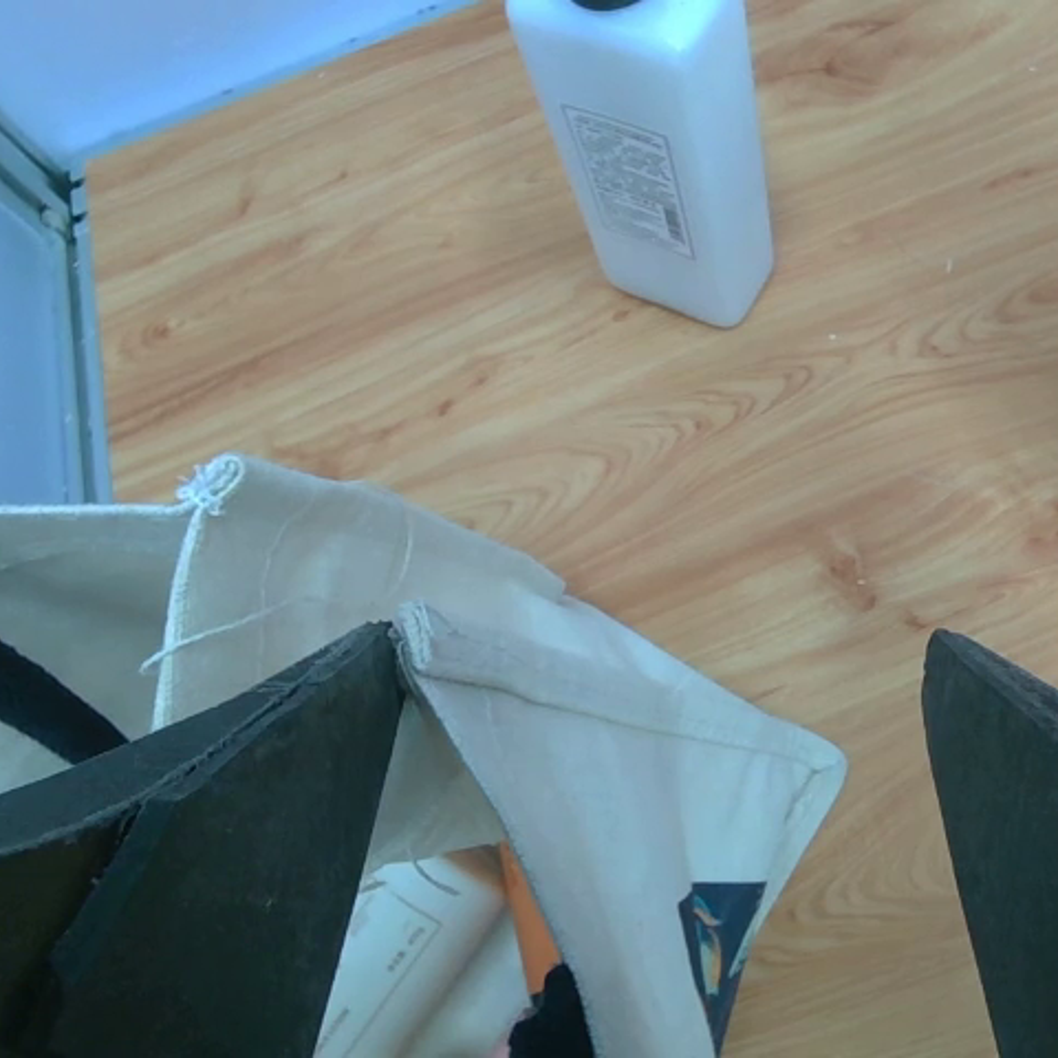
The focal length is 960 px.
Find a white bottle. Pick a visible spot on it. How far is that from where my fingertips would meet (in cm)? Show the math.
Where the fingertips would meet: pixel (658, 650), depth ≈ 14.9 cm
White bottle: pixel (640, 65), depth ≈ 31.3 cm
Forward = object depth − fingertip depth = 31.3 − 14.9 = 16.4 cm
Right of the fingertips ≈ -0.8 cm
Down from the fingertips ≈ -17.4 cm
Distance = √(forward² + right² + down²) = √(16.4² + (-0.8)² + (-17.4)²) = 23.9 cm
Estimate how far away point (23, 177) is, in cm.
58.3
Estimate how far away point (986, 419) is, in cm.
41.0
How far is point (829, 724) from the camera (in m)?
0.374
